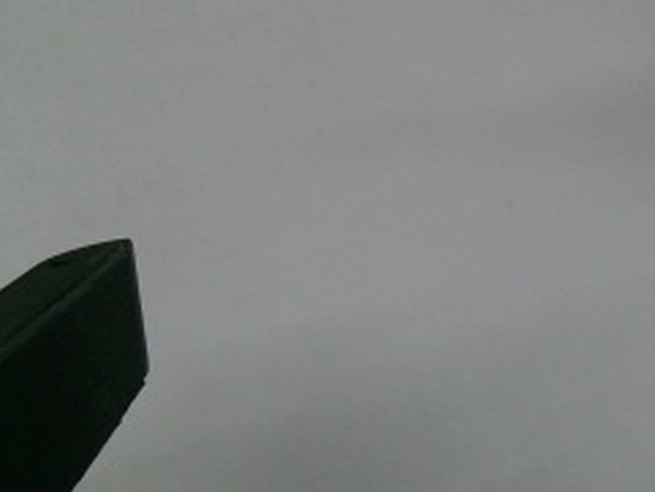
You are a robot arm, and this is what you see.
Is the surface at x=539, y=395 nearer the camera than the surface at x=224, y=55, or is it the reverse? Tell me briefly.
=> The surface at x=539, y=395, I think.
Less than 10 cm from the camera: is that where the surface at x=237, y=88 is?
=> No.
The surface at x=409, y=131 to the surface at x=297, y=447, how far (centimetres)? Answer in a sentence.
=> The distance is about 13.7 cm.
So which is further, the surface at x=297, y=447 or the surface at x=161, y=137? Tell me briefly.
=> The surface at x=161, y=137, by depth.
Could you estimate how far the surface at x=409, y=131 is from the camera (centimetres)? Answer in a sentence.
=> The depth is 24.3 cm.
For this image, is the surface at x=300, y=197 less than 50 cm away from the camera?
=> Yes.
